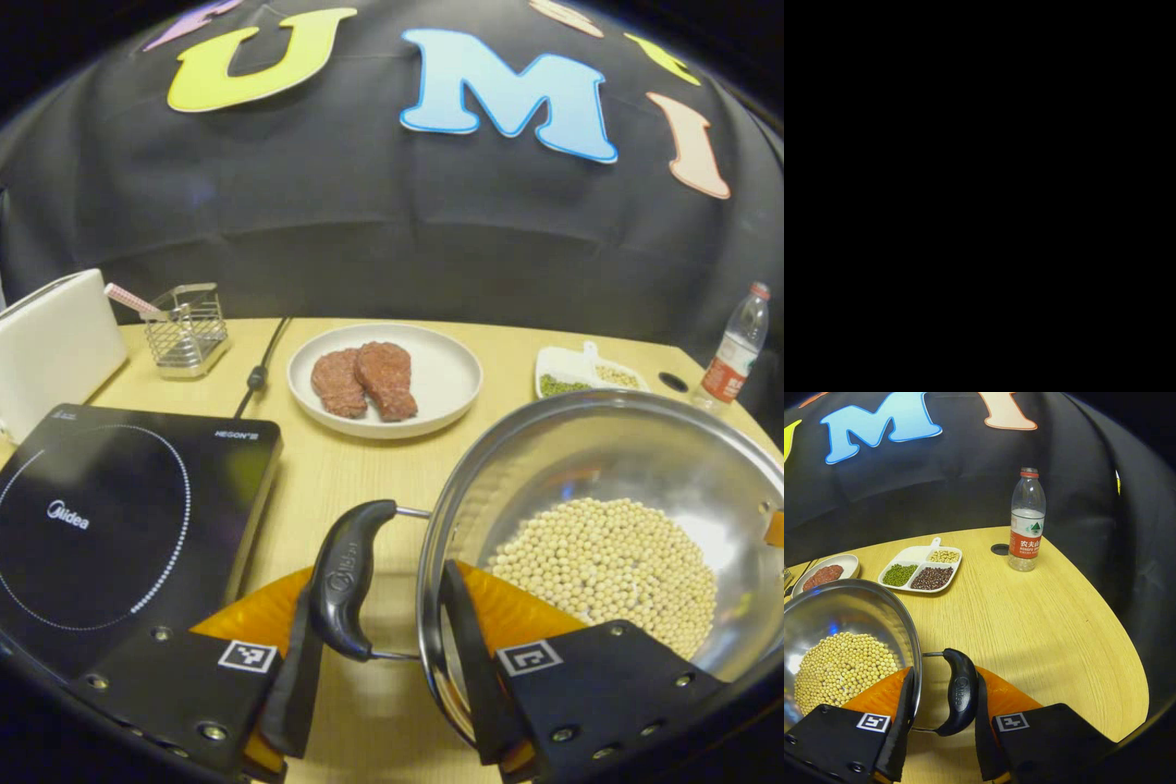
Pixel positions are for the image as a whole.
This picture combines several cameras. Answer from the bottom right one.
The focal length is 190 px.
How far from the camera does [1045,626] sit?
262 mm

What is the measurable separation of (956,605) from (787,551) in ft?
2.461

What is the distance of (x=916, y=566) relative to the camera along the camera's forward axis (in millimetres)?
376

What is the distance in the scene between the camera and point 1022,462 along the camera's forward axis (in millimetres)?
427

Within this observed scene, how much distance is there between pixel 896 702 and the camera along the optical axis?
0.249ft

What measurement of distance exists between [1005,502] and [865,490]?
1.403 ft

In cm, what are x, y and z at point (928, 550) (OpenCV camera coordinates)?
(-11.9, -10.2, 41.8)

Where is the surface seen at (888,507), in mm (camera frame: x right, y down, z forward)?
(-260, -280, 451)

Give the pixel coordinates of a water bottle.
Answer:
[1026,521]

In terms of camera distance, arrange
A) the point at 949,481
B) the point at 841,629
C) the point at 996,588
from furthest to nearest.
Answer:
the point at 949,481
the point at 996,588
the point at 841,629

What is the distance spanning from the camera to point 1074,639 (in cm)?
24.0

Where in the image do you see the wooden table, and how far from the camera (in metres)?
(1049, 627), 0.261 metres

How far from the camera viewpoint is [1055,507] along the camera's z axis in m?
0.538

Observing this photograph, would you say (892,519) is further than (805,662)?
Yes

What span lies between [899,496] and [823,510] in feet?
0.875

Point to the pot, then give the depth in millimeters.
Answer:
[837, 610], 195 millimeters

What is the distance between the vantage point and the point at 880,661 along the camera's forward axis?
17.0 cm

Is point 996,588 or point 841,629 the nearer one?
point 841,629

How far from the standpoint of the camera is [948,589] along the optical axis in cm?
33.6

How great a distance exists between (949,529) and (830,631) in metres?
0.468
